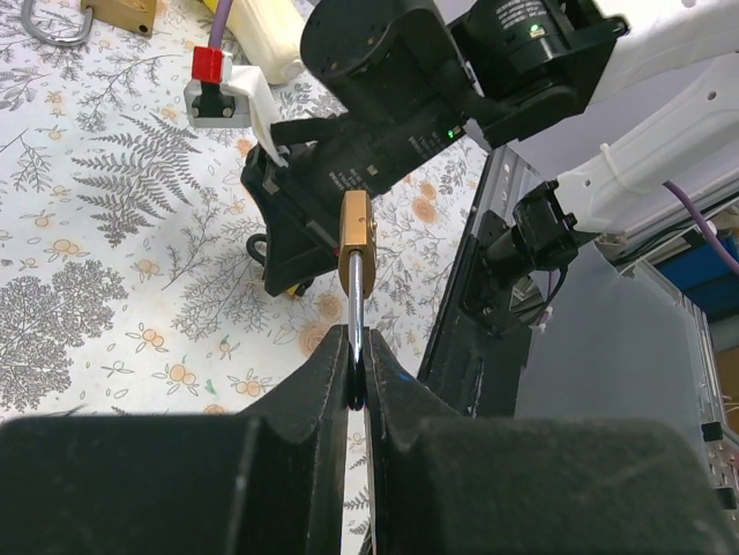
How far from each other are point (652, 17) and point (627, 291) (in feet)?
2.14

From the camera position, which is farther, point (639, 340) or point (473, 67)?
point (639, 340)

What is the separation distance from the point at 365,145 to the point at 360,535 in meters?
0.30

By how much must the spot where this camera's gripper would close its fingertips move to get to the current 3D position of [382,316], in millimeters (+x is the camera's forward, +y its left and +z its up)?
(329, -25, -18)

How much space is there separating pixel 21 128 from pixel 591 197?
1.728ft

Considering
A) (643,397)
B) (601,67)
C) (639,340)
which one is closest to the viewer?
(601,67)

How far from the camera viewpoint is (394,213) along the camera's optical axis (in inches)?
22.16

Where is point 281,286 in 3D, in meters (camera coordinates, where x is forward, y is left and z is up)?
(0.381, 0.067, -0.004)

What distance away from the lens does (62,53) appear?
422 millimetres

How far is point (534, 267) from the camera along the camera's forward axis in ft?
1.83

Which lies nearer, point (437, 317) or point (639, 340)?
point (437, 317)

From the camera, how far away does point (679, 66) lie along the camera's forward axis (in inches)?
11.18

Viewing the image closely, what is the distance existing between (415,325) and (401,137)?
0.26 metres

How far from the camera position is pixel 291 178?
0.950ft

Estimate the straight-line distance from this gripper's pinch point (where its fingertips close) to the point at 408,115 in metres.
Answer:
0.17

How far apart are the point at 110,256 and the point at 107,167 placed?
0.09 metres

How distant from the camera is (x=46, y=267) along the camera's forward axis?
13.09 inches

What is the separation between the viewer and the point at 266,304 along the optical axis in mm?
413

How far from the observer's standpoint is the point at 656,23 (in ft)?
0.81

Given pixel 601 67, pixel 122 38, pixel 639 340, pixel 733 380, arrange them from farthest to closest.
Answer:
1. pixel 733 380
2. pixel 639 340
3. pixel 122 38
4. pixel 601 67

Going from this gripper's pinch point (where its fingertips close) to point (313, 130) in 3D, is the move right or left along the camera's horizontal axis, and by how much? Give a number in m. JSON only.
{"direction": "left", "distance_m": 0.030}

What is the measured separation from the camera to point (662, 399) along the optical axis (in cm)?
69.7

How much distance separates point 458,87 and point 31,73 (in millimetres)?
383

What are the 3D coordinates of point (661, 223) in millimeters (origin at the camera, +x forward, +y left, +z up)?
(770, -516, 99)

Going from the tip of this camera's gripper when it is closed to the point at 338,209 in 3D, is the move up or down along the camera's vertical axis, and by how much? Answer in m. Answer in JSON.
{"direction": "up", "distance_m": 0.067}

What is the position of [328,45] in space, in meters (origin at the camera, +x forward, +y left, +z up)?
(0.228, 0.016, 0.120)
